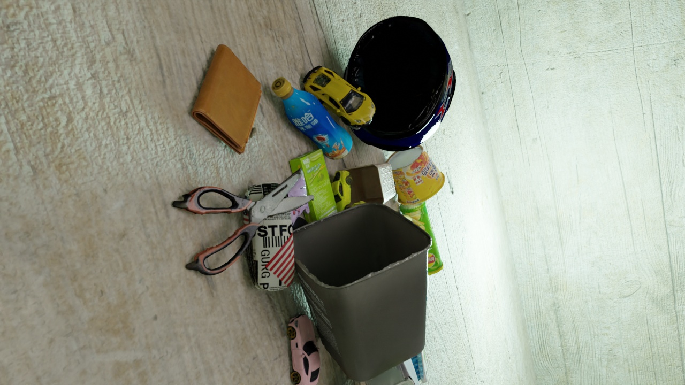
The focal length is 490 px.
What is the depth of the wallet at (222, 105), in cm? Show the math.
Opposite edges: (220, 44), (242, 153)
Real size ≈ 16.5 cm
Apparent size = √((242 − 220)² + (153 − 44)²) = 111 px
Distance = focal length × real size ÷ apparent size = 490 × 16.5 ÷ 111 = 72.8 cm
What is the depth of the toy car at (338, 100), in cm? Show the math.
Opposite edges: (310, 70), (371, 121)
Real size ≈ 15.2 cm
Apparent size = √((371 − 310)² + (121 − 70)²) = 80 px
Distance = focal length × real size ÷ apparent size = 490 × 15.2 ÷ 80 = 93.1 cm
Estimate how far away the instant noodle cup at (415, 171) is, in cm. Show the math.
Opposite edges: (408, 149), (424, 201)
Real size ≈ 14.2 cm
Apparent size = √((424 − 408)² + (201 − 149)²) = 54 px
Distance = focal length × real size ÷ apparent size = 490 × 14.2 ÷ 54 = 128.9 cm
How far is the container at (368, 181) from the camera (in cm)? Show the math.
Opposite edges: (351, 184), (394, 184)
Real size ≈ 9.5 cm
Apparent size = 394 − 351 = 43 px
Distance = focal length × real size ÷ apparent size = 490 × 9.5 ÷ 43 = 108.3 cm
